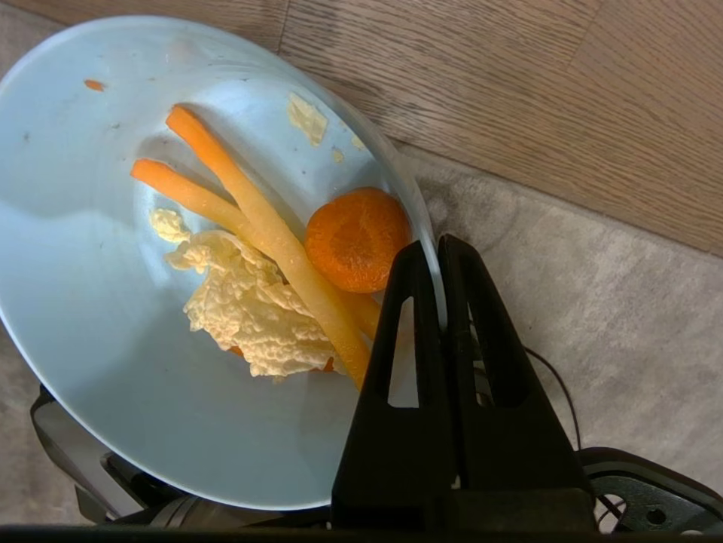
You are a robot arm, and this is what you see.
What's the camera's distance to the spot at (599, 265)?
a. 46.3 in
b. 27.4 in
b
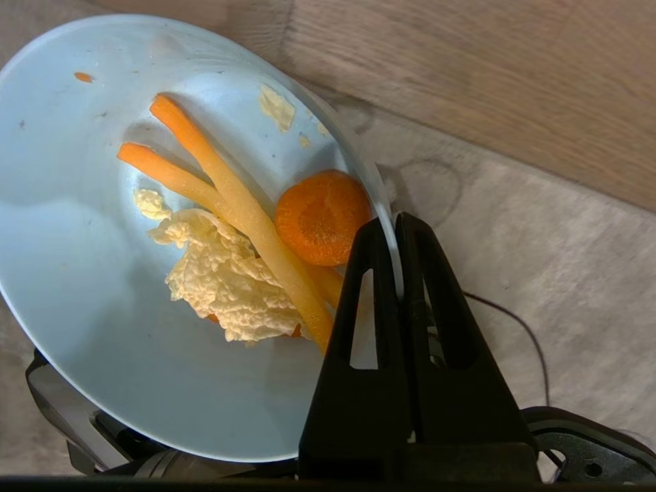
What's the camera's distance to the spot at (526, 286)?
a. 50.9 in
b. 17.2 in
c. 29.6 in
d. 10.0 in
c
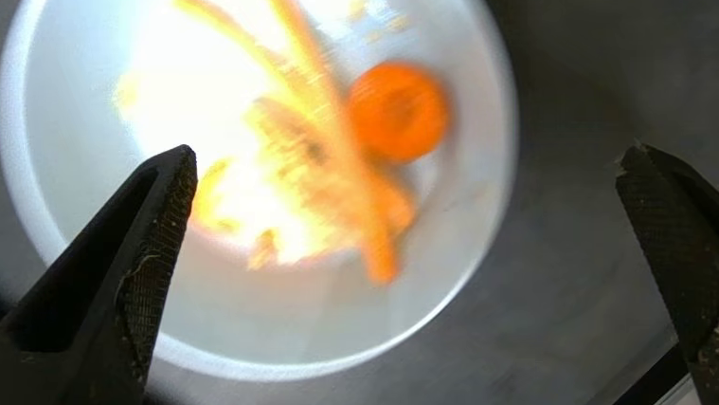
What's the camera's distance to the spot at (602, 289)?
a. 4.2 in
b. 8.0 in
b
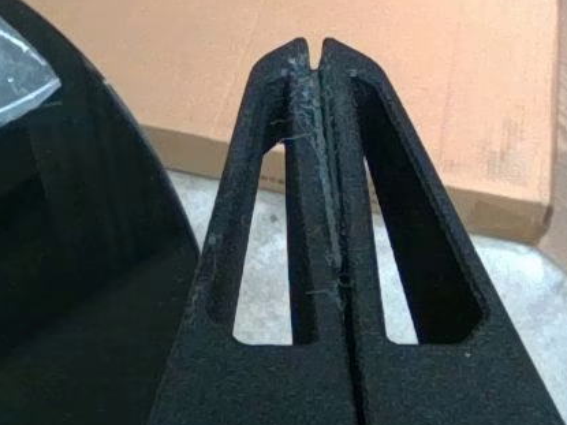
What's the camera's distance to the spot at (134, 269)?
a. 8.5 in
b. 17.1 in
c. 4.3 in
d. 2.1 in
b
